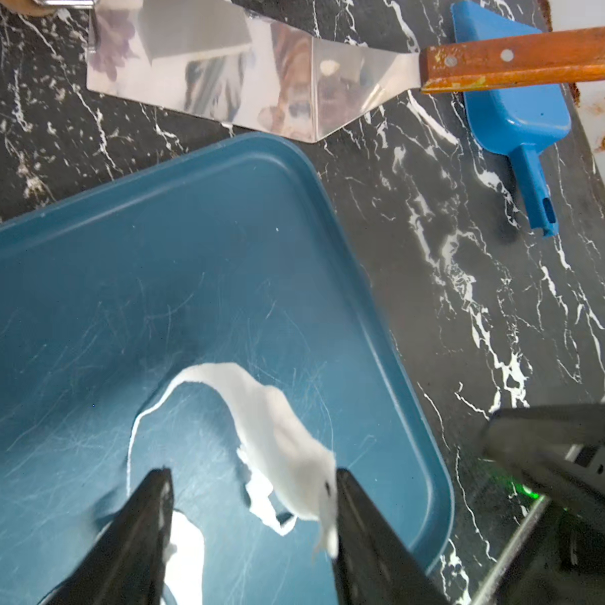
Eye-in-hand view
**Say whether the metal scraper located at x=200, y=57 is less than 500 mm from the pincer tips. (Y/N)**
Y

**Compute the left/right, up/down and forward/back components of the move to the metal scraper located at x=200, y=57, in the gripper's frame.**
left: 29 mm, up: 114 mm, forward: 162 mm

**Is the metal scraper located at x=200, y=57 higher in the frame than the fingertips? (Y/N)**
Y

